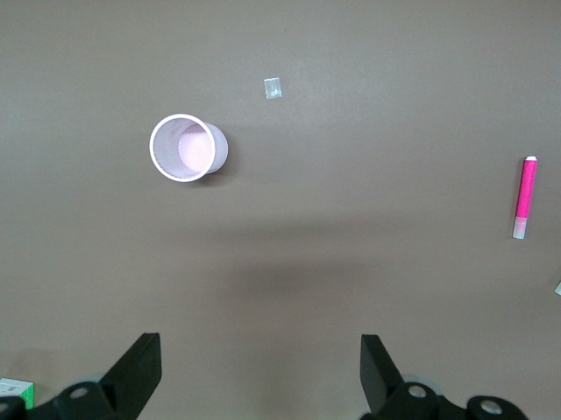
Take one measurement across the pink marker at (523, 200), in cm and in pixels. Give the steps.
Physical size ≈ 13.4 cm
Endpoints: (518, 238), (531, 155)
Size in the image = sqrt((531 - 518)^2 + (238 - 155)^2) = 84 px
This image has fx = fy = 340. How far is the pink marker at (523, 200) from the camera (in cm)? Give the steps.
Depth = focal length * physical size / size in the image = 340 * 13.4 / 84 = 54.2 cm
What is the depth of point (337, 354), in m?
0.611
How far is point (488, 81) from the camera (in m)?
0.505
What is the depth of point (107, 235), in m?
0.583
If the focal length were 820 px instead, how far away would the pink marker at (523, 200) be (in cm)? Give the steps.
Depth = focal length * physical size / size in the image = 820 * 13.4 / 84 = 130.8 cm
